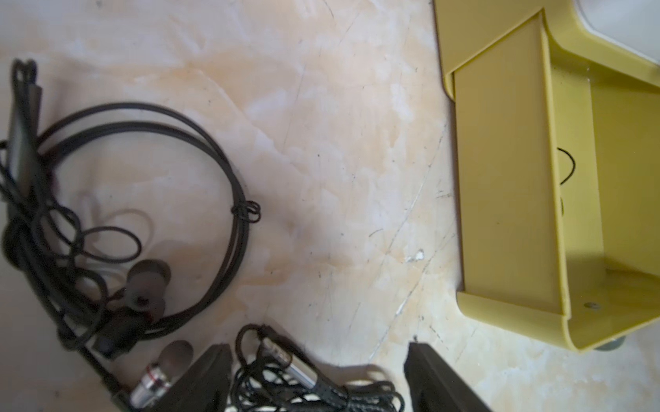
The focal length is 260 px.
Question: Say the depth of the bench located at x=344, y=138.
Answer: 15.5cm

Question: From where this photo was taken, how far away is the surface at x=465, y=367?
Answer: 17.6cm

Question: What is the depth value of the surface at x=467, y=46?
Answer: 17.5cm

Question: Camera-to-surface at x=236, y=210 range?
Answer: 11.9cm

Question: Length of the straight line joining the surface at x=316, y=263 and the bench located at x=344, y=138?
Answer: 6.8cm

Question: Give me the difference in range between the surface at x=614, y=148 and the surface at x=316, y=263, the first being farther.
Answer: 12.1cm

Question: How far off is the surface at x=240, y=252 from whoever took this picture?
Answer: 11.7cm

